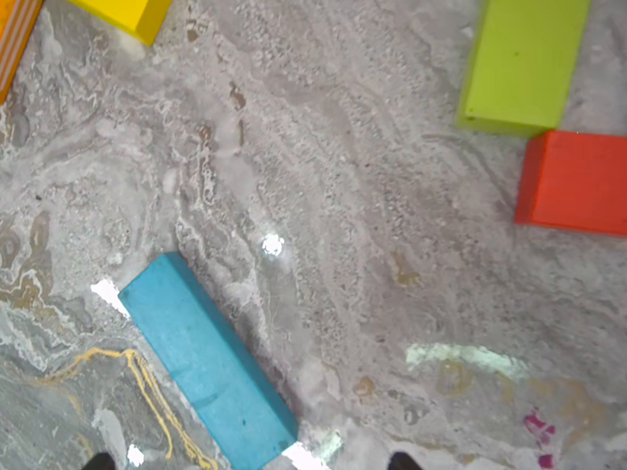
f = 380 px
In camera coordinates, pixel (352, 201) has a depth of 6.5 inches.
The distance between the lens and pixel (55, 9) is 6.7 inches.
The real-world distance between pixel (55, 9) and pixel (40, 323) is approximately 5.6 inches.
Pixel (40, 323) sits 6.7 inches from the camera.
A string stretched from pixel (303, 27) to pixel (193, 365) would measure 5.5 inches.
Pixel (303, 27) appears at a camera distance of 6.5 inches.
